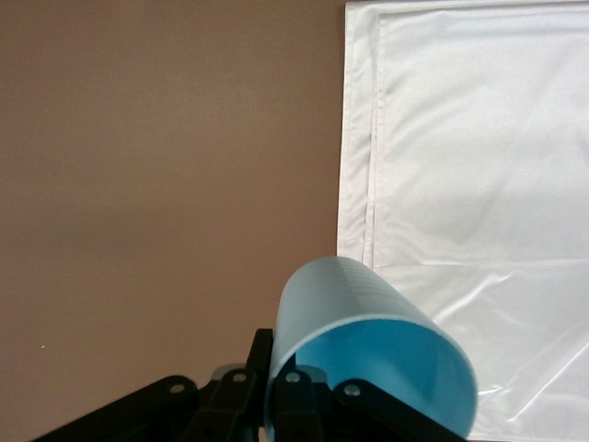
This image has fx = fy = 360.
how far away is point (58, 393) from the camera in this shot
(in cm) Leave out the unit. Answer: 66.1
what is distance between point (14, 272) and point (242, 386)
(in cm) Leave out the unit. Answer: 67.1
Which of the two, point (404, 327) or point (14, 272), is further from the camera? Answer: point (14, 272)
When you look at this photo, can you tell me which of the two, point (566, 396) or point (242, 386), is positioned farther away from the camera that took it? Answer: point (566, 396)
Between point (566, 396) and point (258, 382), what's the distance, in cm? Leave out the unit. Answer: 70.9
